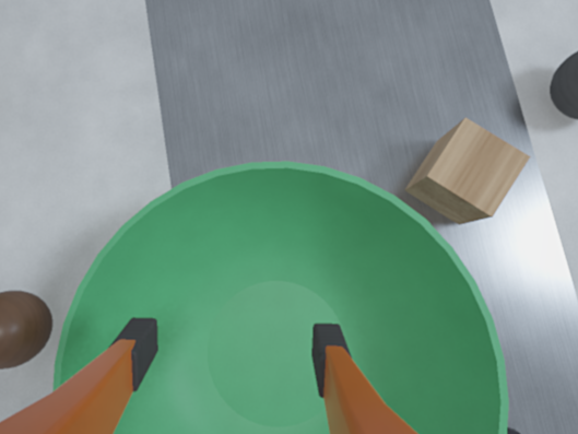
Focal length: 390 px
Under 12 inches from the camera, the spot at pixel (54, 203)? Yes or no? yes
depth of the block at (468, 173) 7.7 inches
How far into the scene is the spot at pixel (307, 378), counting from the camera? 8.4 inches
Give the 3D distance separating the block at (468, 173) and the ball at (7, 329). 9.3 inches
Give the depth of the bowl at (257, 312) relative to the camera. 8.5 inches
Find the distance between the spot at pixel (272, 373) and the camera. 8.4 inches
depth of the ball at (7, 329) 7.1 inches
